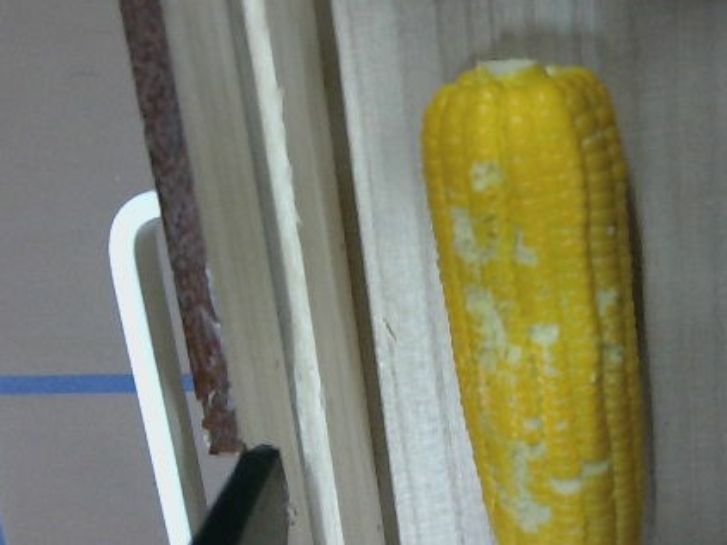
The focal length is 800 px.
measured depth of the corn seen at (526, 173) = 19 cm
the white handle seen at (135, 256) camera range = 21 cm
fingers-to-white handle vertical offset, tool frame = 3 cm up
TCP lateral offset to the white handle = 10 cm left
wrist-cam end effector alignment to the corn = 0 cm right / 5 cm up
